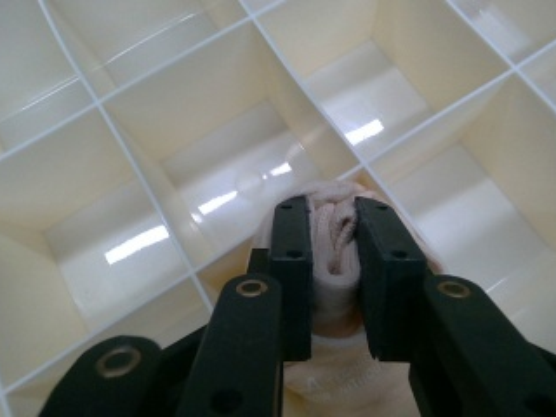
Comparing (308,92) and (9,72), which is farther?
(9,72)

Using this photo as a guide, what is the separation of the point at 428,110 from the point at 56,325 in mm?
167

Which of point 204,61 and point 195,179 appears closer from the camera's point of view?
point 204,61

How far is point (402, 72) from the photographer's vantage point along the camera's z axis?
0.166 m

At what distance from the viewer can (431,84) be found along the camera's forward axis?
151mm

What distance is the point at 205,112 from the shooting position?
0.151 meters

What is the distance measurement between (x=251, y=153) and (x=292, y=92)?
41 mm

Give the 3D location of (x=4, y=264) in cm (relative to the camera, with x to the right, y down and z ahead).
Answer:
(-9.0, 1.9, 12.8)

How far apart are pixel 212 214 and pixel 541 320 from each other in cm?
13.0

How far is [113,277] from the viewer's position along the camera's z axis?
0.153 m

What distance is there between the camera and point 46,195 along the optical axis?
142mm

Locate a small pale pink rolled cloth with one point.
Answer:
(334, 252)

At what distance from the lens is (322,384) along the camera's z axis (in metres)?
0.096

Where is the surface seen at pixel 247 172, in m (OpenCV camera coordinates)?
(-0.013, -0.015, 0.159)

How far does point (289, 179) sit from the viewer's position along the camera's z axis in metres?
0.157

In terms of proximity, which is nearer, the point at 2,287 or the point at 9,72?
the point at 2,287

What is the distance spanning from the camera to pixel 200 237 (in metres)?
0.148

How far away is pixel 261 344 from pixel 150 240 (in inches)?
4.40
